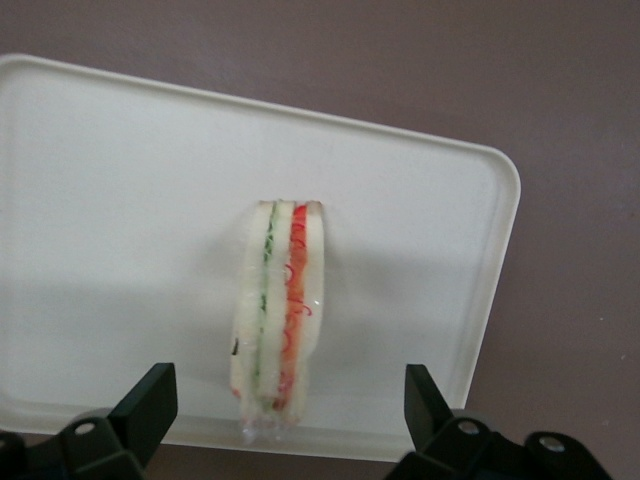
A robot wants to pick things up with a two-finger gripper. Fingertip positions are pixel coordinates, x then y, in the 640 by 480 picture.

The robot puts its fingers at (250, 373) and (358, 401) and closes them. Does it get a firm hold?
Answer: No

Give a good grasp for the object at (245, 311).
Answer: [[223, 308], [334, 318]]

